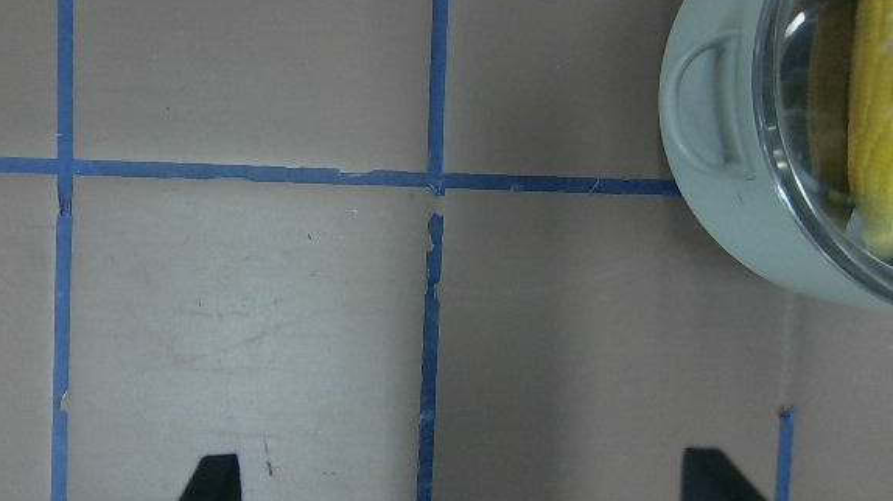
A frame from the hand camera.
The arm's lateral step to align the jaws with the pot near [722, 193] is 15.7 cm right.
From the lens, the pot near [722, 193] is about 38.1 cm away.
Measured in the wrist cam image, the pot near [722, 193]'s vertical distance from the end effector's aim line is 4.1 cm up.
